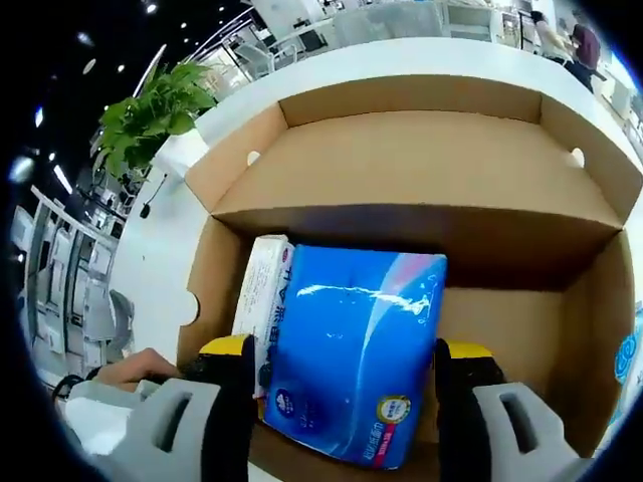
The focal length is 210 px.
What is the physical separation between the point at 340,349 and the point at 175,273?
0.36m

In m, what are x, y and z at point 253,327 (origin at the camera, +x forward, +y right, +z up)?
(0.123, -0.052, -0.053)

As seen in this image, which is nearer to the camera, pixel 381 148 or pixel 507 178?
pixel 507 178

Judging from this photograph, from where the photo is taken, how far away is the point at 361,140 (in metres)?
0.14

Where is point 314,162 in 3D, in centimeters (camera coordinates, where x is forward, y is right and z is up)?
(14.0, -1.3, 5.9)

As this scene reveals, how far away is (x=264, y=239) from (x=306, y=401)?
0.359 feet

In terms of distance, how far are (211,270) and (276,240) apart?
0.201 feet

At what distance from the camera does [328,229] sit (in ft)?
0.41

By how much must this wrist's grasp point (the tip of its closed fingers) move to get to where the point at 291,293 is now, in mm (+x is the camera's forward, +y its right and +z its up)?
(0, -38, 26)

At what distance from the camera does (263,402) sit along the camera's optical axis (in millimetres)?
114

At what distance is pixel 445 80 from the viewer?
5.16 inches

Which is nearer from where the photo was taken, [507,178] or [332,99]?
[507,178]

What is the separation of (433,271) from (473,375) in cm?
5.8

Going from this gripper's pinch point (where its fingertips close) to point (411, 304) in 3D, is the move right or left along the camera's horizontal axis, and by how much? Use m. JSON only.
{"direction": "right", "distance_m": 0.028}

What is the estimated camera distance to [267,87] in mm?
533

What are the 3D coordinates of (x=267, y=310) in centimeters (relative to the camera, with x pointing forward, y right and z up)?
(12.5, -4.2, -4.1)

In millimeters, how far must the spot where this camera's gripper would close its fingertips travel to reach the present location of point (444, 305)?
74

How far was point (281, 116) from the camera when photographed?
21.0cm

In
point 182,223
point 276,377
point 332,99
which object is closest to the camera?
point 276,377

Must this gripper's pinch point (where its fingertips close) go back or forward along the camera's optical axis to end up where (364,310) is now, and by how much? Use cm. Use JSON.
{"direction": "back", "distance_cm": 2.1}

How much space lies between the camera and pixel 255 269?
5.44 inches

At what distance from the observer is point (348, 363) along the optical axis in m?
0.10

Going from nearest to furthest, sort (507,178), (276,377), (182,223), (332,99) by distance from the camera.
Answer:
(507,178)
(276,377)
(332,99)
(182,223)

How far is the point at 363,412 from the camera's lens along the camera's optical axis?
0.271 ft

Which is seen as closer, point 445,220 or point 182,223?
point 445,220

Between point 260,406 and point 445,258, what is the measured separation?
0.16 m

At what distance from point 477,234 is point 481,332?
87mm
